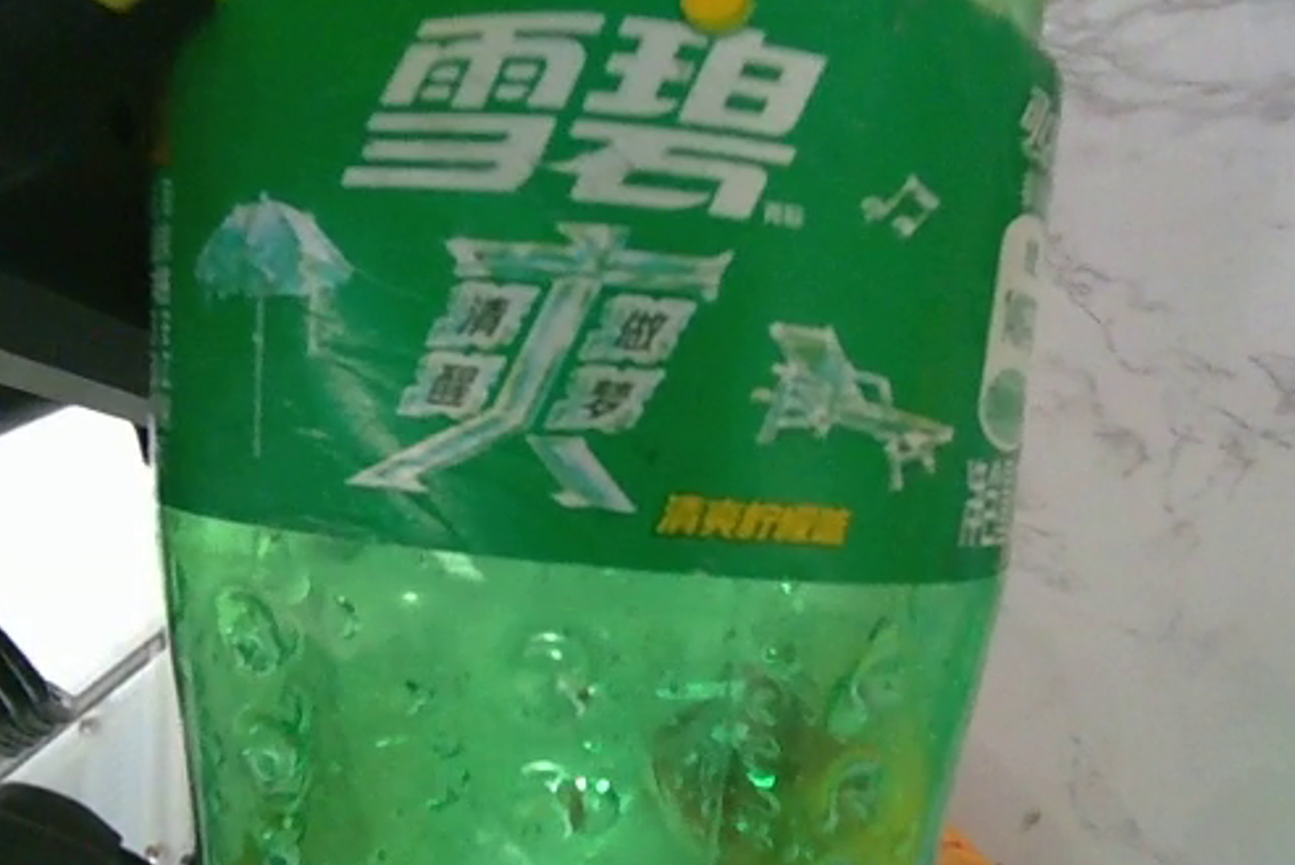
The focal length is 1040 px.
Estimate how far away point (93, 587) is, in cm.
58.7
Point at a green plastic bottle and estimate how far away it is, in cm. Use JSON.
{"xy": [597, 264], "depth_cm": 5.4}
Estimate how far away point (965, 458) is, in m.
0.06
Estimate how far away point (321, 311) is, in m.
0.06
